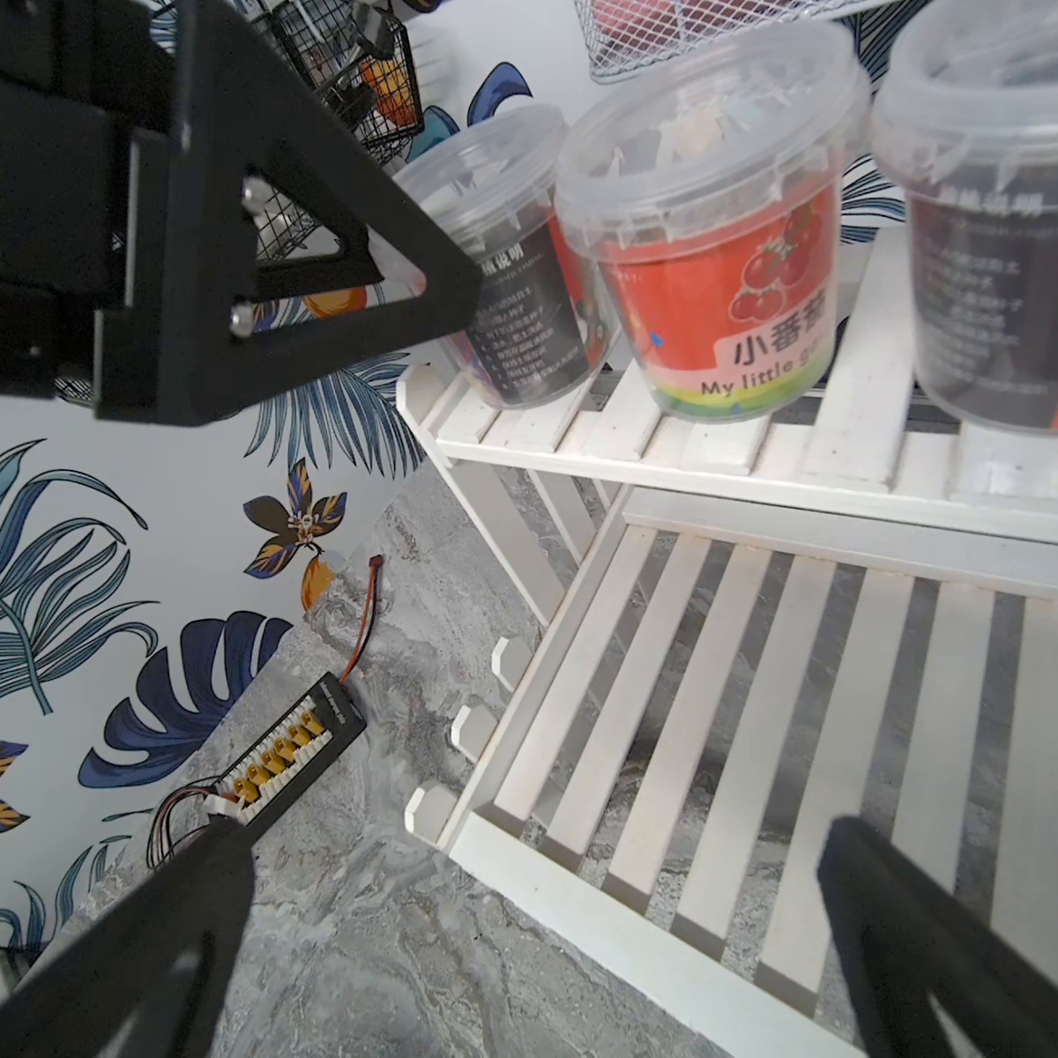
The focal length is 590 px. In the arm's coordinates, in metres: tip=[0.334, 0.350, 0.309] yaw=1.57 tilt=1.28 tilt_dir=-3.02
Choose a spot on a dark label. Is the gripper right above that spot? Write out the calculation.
Dark label: pixel (526, 354)
Where the gripper would land: (718, 1017)
Gap right in the picture ~ -0.005 m
Gap up in the picture ~ 0.136 m
Picture right, in the arm's axes = (cos(yaw), sin(yaw)) = (cos(1.57), sin(1.57)) = (0.001, 1.000)
Picture up, in the arm's axes = (-sin(yaw), cos(yaw)) = (-1.000, 0.001)
Move = gap right * picture right + gap up * picture up = -0.005 * (0.001, 1.000) + 0.136 * (-1.000, 0.001) = (-0.136, -0.005) m
New position = tip + move = (0.334, 0.350) + (-0.136, -0.005) = (0.198, 0.345) m
Distance to move = sqrt((-0.136)**2 + (-0.005)**2) = 0.136 m
Lined up (within 0.02 m)? 0.136 >= 0.02, so no
